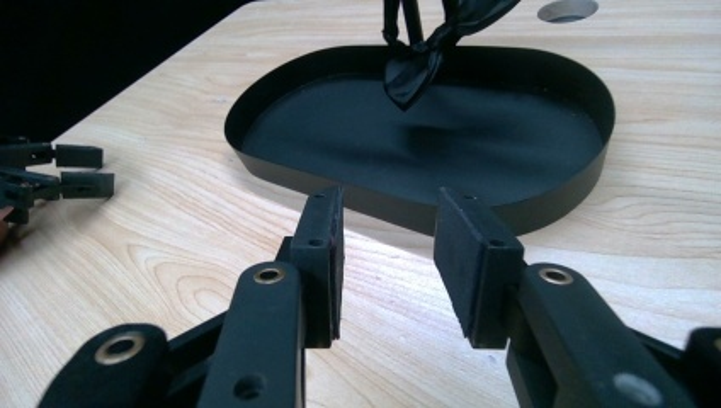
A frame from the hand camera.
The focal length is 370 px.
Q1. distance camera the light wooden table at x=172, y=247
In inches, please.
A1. 11

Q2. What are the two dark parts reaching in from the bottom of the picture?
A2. The jaws of a gripper

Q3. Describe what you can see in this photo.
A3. A black oval tray with a raised rim sits on a light wood-grain table, with something black and shiny hanging over it at the top. The two dark jaws of a gripper reach in from the bottom, and parts of another black gripper show at the left edge. The background at the upper left is dark.

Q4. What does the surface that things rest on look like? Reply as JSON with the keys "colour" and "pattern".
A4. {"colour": "light beige", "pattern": "wood grain"}

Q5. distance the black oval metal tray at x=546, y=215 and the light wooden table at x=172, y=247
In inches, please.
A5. 10

